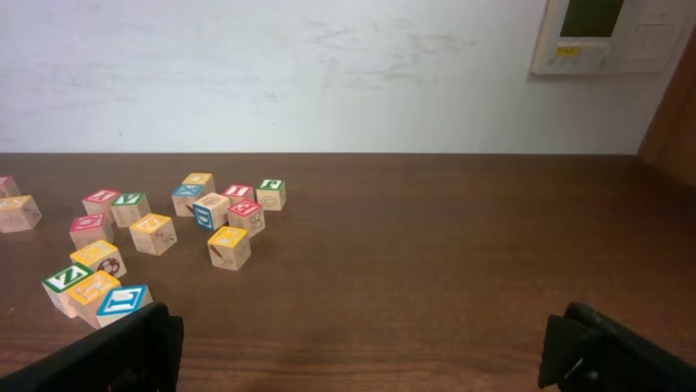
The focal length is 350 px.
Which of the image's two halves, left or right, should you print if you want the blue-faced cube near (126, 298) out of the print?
right
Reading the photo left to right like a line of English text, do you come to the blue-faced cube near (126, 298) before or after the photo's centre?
before
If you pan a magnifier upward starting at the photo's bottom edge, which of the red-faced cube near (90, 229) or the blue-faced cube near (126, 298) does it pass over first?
the blue-faced cube
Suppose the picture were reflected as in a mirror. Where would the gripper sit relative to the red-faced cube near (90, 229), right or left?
left
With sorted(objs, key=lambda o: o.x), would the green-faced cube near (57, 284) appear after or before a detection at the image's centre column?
before
